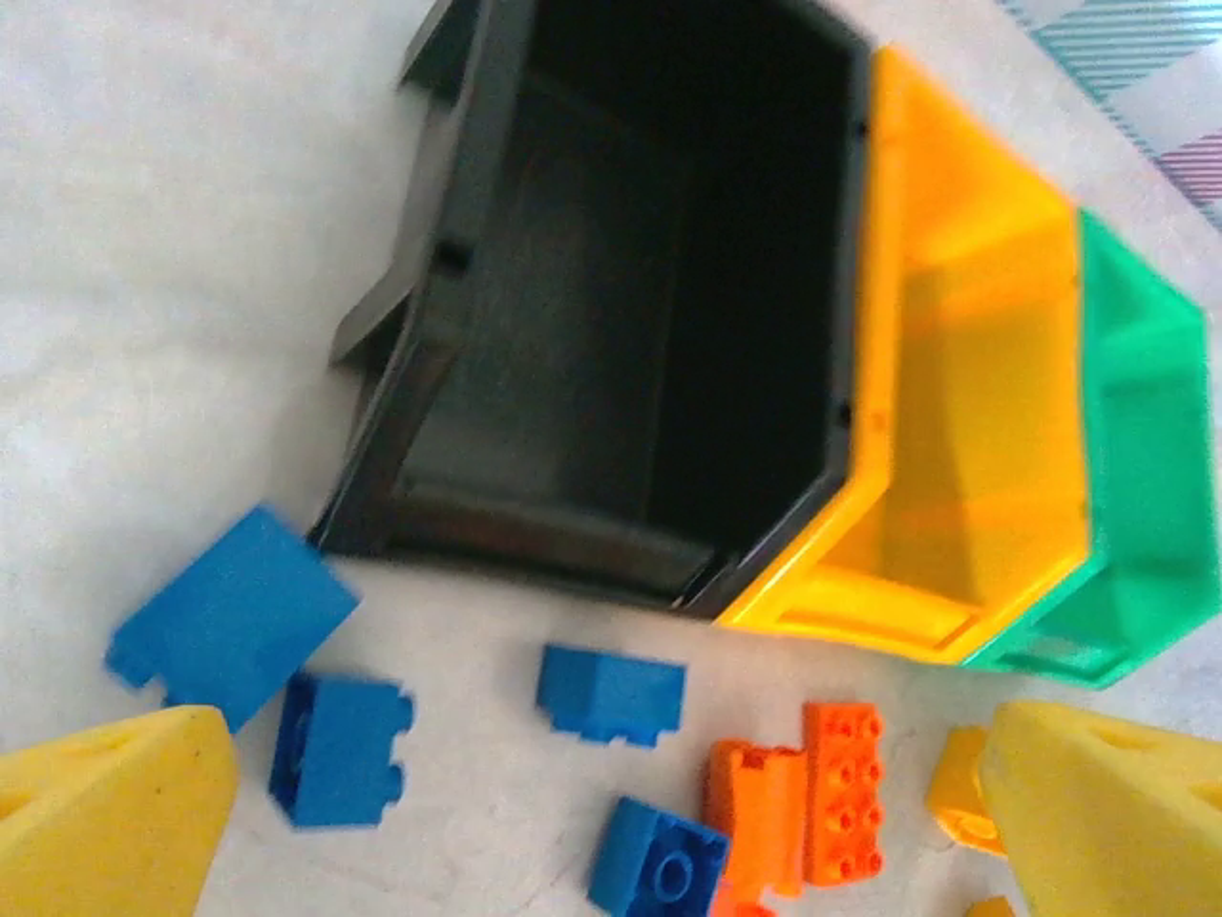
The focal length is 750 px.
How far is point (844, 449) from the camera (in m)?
0.196
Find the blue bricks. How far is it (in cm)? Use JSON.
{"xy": [340, 749], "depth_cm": 16.5}
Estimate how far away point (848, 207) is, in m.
0.211
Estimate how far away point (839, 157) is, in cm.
21.5
